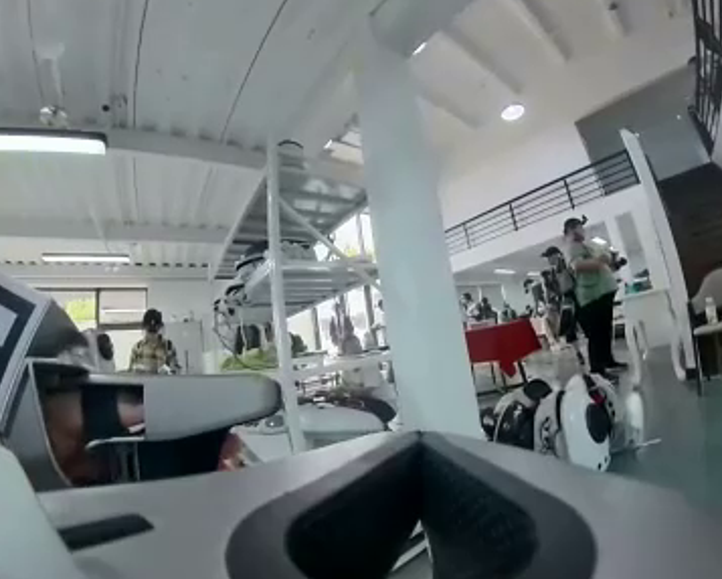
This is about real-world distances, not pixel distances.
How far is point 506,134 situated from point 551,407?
6.57m

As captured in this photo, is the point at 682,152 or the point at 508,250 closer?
the point at 682,152

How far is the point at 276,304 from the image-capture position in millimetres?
1036

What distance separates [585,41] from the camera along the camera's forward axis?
3.69 meters

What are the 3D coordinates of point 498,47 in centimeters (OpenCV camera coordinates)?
(222.9, -428.0, 408.2)

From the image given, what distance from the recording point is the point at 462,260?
6840mm

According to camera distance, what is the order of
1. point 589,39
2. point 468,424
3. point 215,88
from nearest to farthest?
1. point 468,424
2. point 215,88
3. point 589,39

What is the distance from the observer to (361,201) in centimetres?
156.8

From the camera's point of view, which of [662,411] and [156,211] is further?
[156,211]

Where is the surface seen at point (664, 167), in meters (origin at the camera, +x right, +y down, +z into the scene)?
(5.012, -2.084, 3.335)

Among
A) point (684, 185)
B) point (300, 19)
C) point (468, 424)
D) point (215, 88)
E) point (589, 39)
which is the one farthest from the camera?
point (589, 39)

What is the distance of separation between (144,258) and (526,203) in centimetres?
697.7

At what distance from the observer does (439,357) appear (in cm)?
109.4

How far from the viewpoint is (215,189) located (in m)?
2.94

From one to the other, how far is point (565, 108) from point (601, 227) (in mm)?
2587

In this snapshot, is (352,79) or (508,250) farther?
(508,250)

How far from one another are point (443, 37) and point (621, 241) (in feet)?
14.70

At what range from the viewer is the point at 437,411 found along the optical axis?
3.410 feet

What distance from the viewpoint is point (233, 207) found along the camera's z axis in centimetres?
337.2

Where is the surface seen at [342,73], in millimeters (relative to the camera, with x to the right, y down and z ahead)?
(-149, -1231, 1549)

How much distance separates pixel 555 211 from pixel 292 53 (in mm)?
5474

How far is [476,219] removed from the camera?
6.56 m

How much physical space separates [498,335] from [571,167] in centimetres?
451.8
